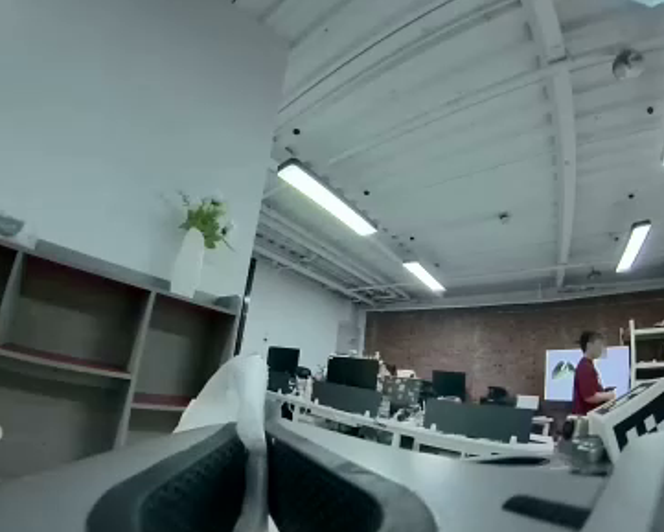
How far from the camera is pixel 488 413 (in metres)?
1.92

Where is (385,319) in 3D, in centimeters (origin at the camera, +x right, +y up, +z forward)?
(113.7, -110.1, 592.1)

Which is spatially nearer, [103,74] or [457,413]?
[103,74]

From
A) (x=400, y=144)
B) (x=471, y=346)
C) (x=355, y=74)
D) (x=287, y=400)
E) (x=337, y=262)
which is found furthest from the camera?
(x=471, y=346)

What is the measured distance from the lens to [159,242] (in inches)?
27.78

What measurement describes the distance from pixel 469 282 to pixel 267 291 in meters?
3.47

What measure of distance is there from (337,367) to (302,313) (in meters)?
1.93

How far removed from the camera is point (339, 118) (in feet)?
6.77

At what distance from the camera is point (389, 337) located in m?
5.73

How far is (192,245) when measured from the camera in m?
0.69

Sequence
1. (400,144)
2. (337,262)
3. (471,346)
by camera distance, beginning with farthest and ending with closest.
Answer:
(471,346), (337,262), (400,144)

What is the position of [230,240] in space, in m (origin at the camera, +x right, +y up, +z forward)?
(-0.346, 0.095, 0.920)

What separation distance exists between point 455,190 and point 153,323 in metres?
2.91

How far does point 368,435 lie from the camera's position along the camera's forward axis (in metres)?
2.85

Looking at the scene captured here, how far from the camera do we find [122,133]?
649 millimetres

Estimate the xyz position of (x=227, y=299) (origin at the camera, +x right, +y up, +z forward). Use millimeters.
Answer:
(-316, -100, 798)

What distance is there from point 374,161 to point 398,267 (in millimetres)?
2492

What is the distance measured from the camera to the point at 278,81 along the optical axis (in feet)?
4.29

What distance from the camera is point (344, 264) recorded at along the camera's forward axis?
4448 mm

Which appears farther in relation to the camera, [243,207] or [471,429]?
[471,429]

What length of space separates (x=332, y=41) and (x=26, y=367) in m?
2.09

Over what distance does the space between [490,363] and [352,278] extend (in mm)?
2849

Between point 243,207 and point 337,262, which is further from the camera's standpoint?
point 337,262
